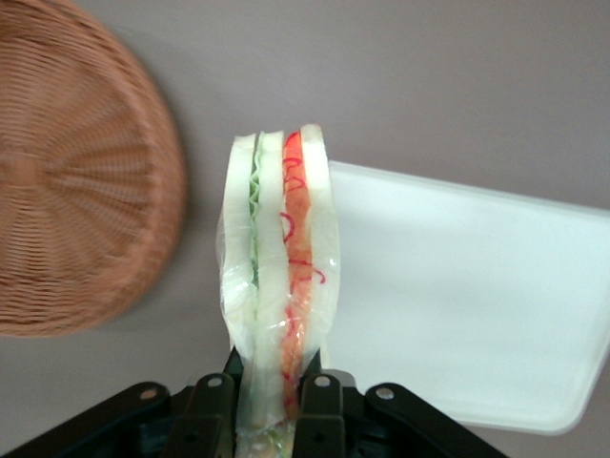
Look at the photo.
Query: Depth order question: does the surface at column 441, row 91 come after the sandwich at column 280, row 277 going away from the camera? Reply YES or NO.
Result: YES
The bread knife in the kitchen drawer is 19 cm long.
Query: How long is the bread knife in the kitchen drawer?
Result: 19 cm
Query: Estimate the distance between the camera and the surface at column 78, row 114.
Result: 32.9 cm
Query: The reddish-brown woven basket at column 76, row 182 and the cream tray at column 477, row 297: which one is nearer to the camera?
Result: The reddish-brown woven basket
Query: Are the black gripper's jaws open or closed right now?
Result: The gripper is closed around the wrapped sandwich.
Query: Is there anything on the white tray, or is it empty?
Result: It's empty
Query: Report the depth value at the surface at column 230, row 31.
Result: 33.0 cm
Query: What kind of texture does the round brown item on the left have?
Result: It has a woven, wicker-like texture.
